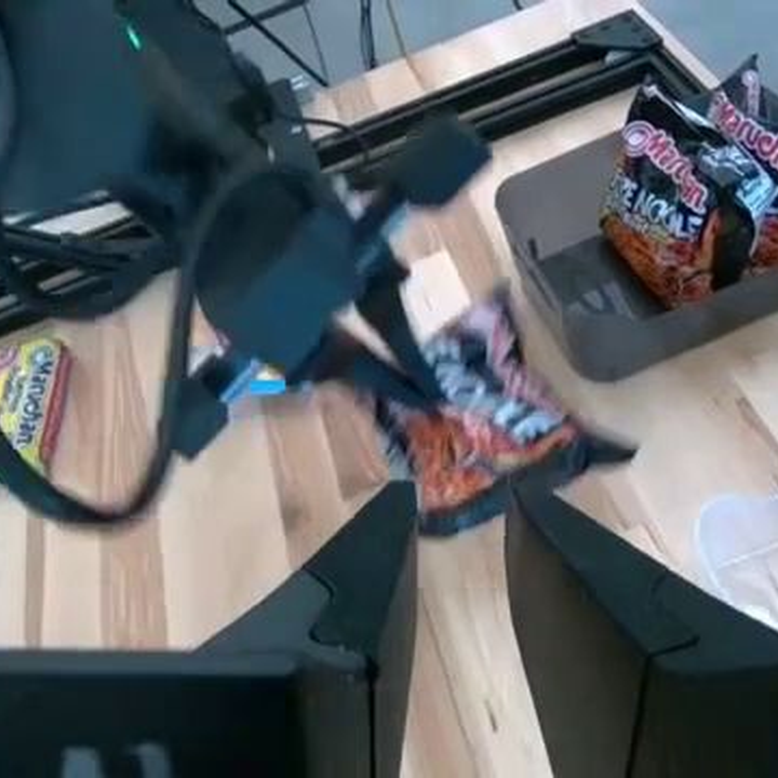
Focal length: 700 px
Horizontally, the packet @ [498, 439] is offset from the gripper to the right.
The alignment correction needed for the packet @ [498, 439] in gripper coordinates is 3.6 cm to the right and 8.2 cm down.
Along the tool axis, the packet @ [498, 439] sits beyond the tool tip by 20.6 cm.
